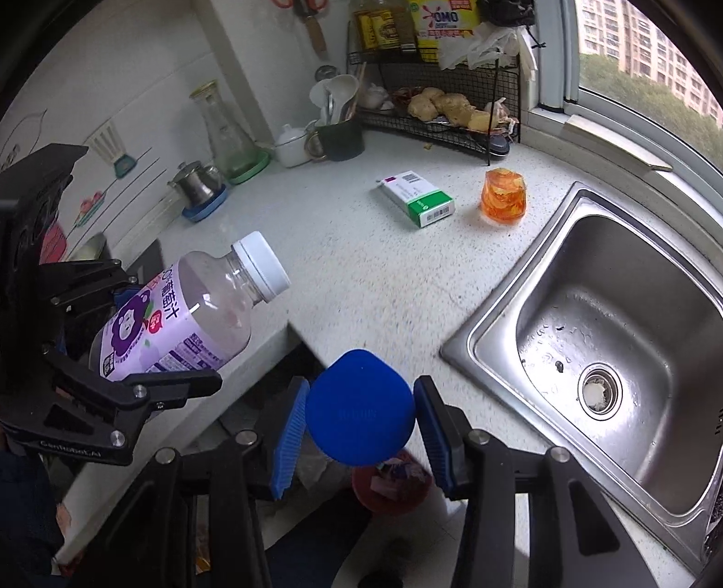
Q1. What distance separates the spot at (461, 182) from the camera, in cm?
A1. I'd estimate 41.6 cm.

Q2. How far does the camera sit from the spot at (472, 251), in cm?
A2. Depth: 32.6 cm.

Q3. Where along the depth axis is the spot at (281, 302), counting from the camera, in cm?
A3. 34.9 cm, roughly.

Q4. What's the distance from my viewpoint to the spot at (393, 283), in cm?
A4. It's 32.5 cm away.

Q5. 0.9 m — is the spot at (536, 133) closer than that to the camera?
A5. Yes

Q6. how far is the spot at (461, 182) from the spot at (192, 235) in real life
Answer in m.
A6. approx 0.551 m

